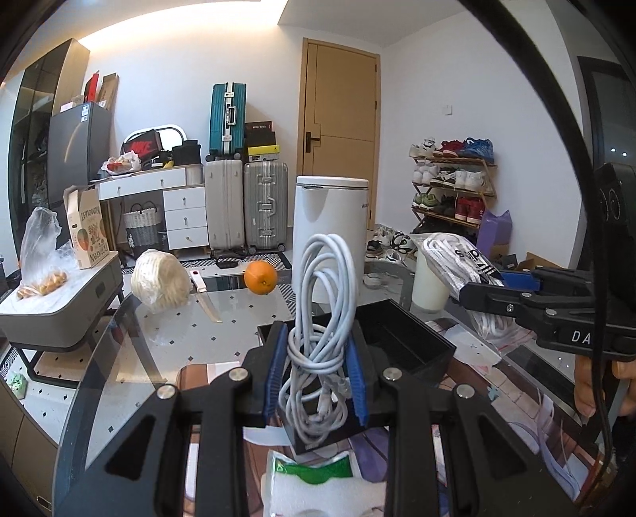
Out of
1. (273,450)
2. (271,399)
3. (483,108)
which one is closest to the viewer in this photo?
(271,399)

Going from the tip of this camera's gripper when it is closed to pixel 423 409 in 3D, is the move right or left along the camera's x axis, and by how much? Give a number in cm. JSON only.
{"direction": "right", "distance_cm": 3.2}

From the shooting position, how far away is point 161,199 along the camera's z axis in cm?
163.6

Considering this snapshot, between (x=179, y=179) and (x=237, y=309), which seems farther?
(x=179, y=179)

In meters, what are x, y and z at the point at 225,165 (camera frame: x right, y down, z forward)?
(-0.677, -0.735, 1.627)

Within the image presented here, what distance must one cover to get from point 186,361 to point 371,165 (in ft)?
8.824

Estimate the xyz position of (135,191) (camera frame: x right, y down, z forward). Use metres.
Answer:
(-1.384, -0.556, 1.425)

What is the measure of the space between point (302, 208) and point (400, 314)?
0.233m

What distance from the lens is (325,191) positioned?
1.235ft

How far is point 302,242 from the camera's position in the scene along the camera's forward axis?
0.428 metres

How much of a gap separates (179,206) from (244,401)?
1.925 metres

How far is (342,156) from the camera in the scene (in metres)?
2.387

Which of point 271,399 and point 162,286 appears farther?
point 162,286

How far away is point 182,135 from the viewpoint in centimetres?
169.9

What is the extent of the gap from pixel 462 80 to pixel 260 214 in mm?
2005

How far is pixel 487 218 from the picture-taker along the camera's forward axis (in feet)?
3.895

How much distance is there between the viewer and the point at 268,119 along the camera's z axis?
6.511ft

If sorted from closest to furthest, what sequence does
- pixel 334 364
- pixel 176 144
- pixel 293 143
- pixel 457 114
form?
pixel 334 364 < pixel 457 114 < pixel 176 144 < pixel 293 143

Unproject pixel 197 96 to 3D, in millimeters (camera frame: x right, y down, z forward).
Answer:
(-1086, -1526, 1644)

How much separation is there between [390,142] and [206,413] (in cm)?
272.9

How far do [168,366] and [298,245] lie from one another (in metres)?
0.296

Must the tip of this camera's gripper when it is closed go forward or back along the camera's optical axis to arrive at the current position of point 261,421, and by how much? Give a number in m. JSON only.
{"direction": "back", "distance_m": 0.065}

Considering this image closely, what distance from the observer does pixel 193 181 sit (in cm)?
161.5

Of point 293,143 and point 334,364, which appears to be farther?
point 293,143

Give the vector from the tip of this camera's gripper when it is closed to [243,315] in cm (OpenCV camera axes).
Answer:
(-12.3, 5.1, 25.9)

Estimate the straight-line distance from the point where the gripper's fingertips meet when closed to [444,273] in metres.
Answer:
0.097

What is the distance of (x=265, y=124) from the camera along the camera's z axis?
1.758 metres
